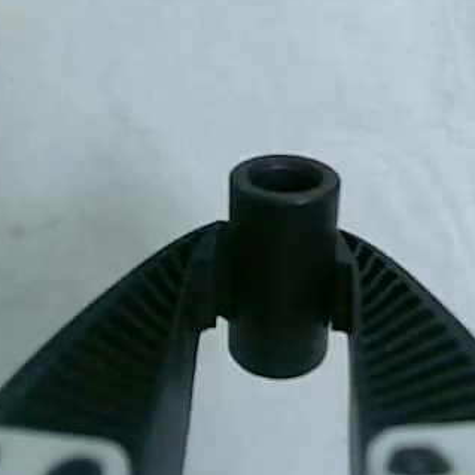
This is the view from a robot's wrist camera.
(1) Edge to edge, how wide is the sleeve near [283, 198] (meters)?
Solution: 0.021 m
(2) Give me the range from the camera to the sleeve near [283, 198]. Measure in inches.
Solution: 4.7 in
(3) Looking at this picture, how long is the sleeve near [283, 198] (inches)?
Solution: 1.7 in
